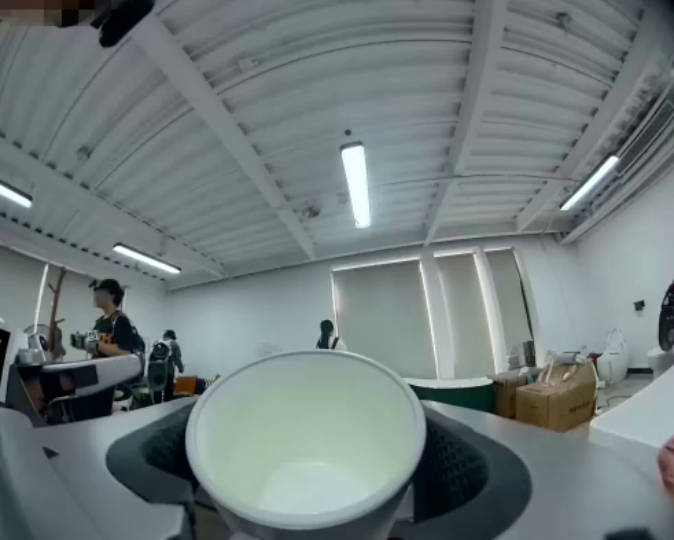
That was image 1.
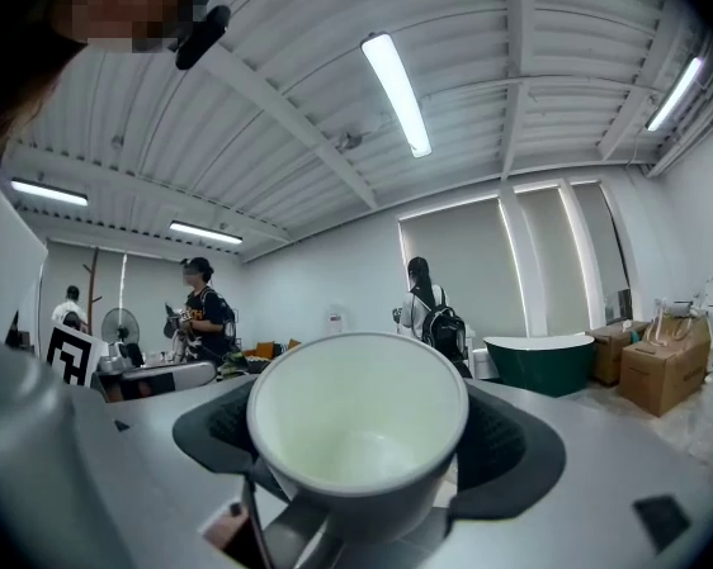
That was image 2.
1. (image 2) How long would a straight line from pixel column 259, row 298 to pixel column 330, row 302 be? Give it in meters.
2.24
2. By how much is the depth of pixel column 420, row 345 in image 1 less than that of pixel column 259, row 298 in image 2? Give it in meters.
1.25
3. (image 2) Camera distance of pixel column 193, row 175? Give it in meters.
1.91
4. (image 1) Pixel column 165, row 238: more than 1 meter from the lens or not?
Yes
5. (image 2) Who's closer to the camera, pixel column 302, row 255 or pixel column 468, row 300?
pixel column 468, row 300
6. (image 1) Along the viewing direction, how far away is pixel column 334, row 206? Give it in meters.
2.93
